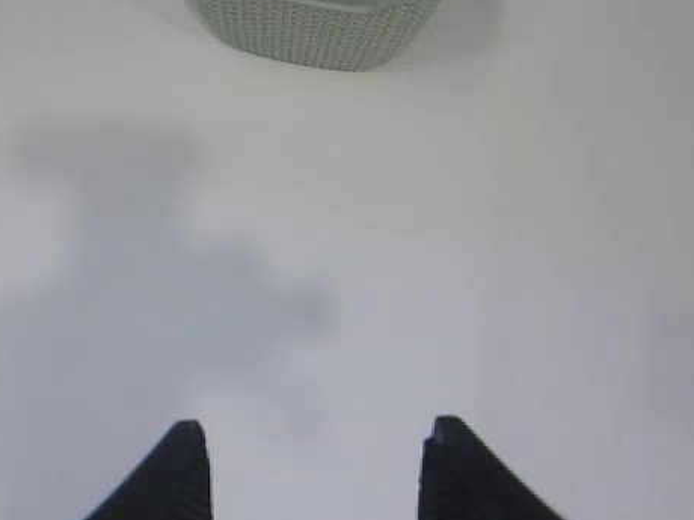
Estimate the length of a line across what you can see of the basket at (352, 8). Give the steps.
Physical size ≈ 13.0 cm
Edge pixels: (199, 11), (432, 11)
Size in pixels = 432 - 199 = 233 px
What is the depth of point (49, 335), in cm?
38.9
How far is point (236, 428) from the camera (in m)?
0.386
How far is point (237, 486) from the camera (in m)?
0.379
